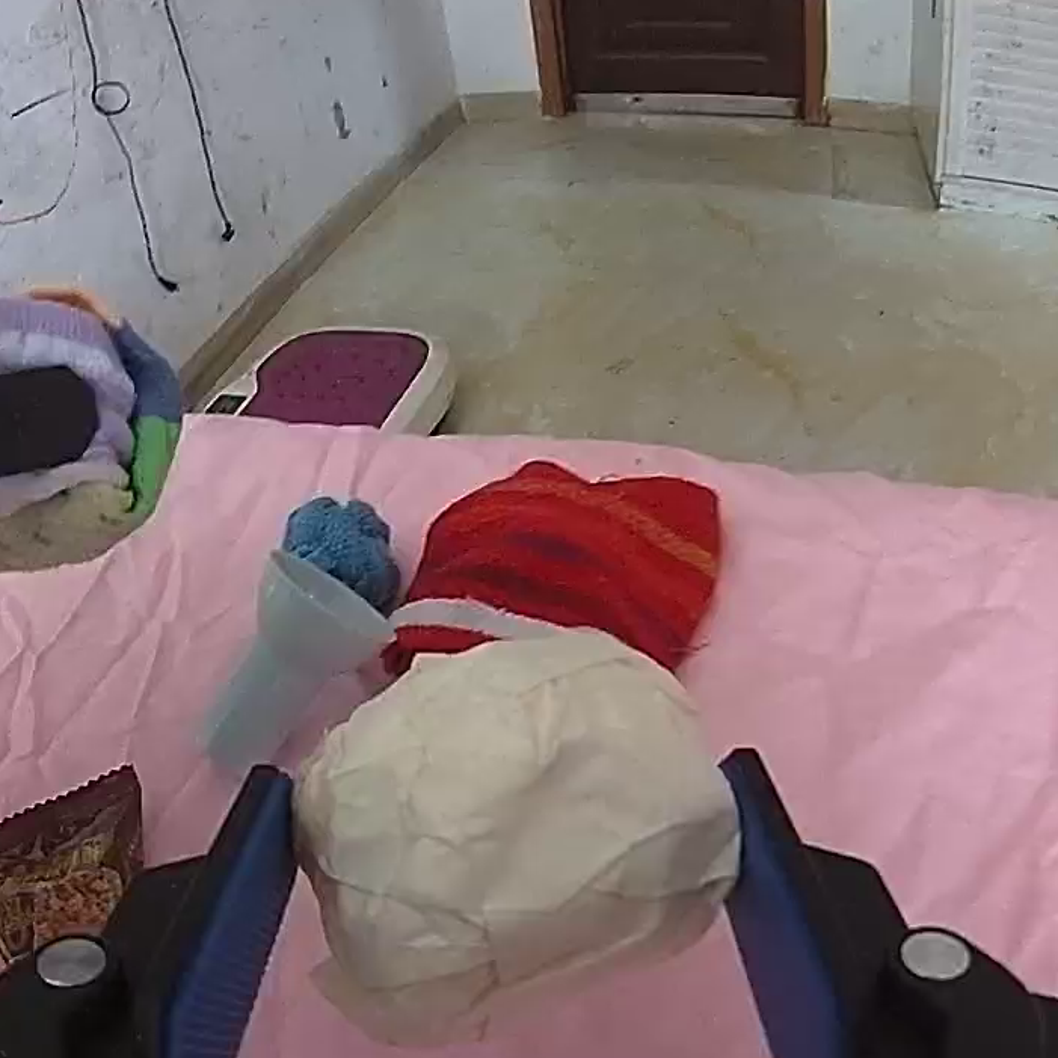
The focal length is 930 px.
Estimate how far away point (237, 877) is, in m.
0.09
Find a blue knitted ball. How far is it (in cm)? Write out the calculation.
Location: (346, 541)
Endpoints: (298, 508), (399, 574)
Size in the image = sqrt((399 - 298)**2 + (574 - 508)**2) = 121 px
True size ~ 3.0 cm
Distance = focal length * true size / size in the image = 930 * 3.0 / 121 = 23.1 cm
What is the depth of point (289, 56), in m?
1.85
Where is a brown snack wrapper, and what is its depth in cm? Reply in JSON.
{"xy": [53, 868], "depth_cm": 17.6}
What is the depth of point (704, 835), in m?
0.10
